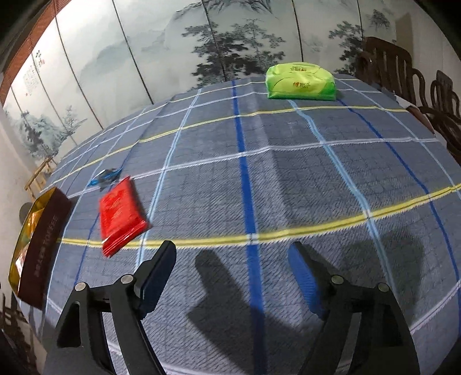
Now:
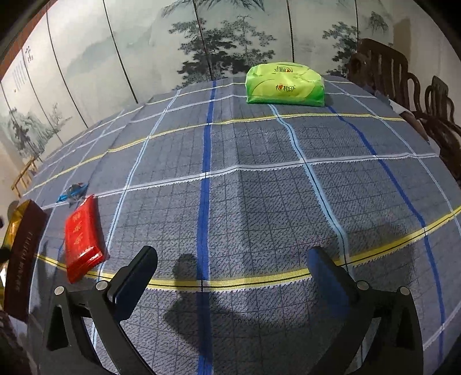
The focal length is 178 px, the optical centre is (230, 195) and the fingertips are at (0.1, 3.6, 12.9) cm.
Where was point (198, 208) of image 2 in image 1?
[240, 179]
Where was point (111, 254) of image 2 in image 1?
[154, 223]
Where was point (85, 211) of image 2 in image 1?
[123, 189]
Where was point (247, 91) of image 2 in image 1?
[268, 88]
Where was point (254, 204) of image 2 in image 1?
[288, 174]
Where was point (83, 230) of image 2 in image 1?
[122, 205]
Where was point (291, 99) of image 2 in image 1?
[307, 95]
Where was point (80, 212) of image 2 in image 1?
[117, 191]
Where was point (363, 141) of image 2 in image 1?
[371, 127]
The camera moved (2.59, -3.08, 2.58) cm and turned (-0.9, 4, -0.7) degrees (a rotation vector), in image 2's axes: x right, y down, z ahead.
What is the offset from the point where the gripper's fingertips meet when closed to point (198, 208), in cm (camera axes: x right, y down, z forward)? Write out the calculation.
Match in image 1: (240, 179)
Lens distortion: small
Corrected for the turn = (240, 179) rotated by (0.9, -4, 0.7) degrees = (228, 176)
Parallax in y = 176 - 208 = -32 px
Pixels from centre = 176 - 195 = -19 px
Depth = (focal length * move down - pixels from centre * move ahead) / parallax = (178 * (-3.08) - (-19) * 2.58) / (-32) = (-548.24 - (-49.02)) / (-32) = -499.22 / (-32) = 15.6 cm
Right of the camera = (x - centre x) * depth / focal length = (198 - 230) * 15.6 / 178 = -2.8 cm
Down from the camera = (y - centre y) * depth / focal length = (208 - 195) * 15.6 / 178 = 1.1 cm
Offset = (right, down, depth) - fingertips = (-2.8, 1.1, 15.6) - (0.1, 3.6, 12.9) = (-2.9, -2.5, 2.7) cm
Would closing now pinch that exact spot? no
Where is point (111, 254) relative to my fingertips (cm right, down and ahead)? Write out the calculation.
Match in image 1: (154, 223)
Lens distortion: too large to triangulate
Depth: about 13.6 cm
Right of the camera: about -11.5 cm
Down from the camera: about 5.6 cm
Offset = (right, down, depth) - fingertips = (-11.5, 5.6, 13.6) - (0.1, 3.6, 12.9) = (-11.6, 2.0, 0.7) cm
Would closing now pinch that exact spot? no
